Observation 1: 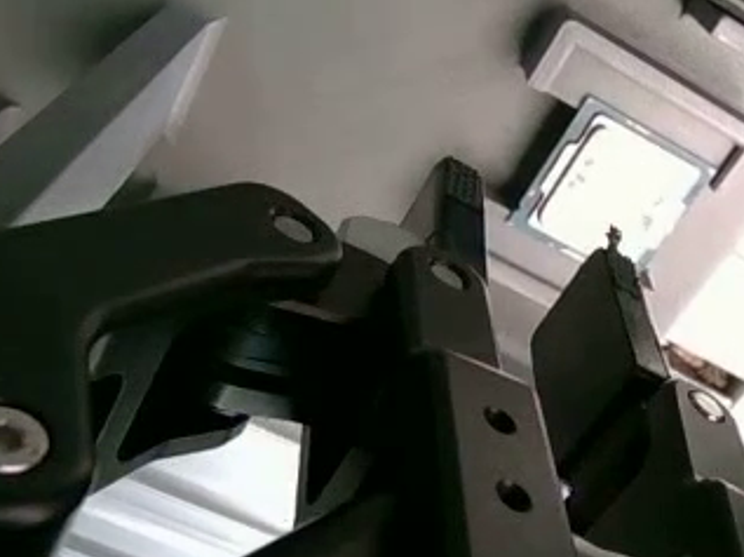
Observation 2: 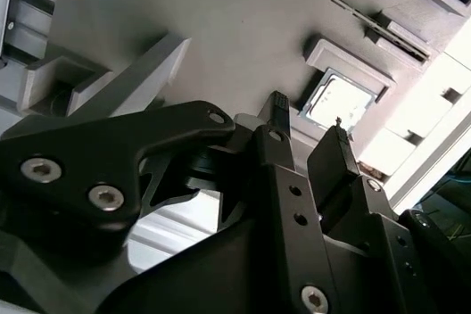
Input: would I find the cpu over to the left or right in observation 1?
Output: Right.
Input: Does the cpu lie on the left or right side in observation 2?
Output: Right.
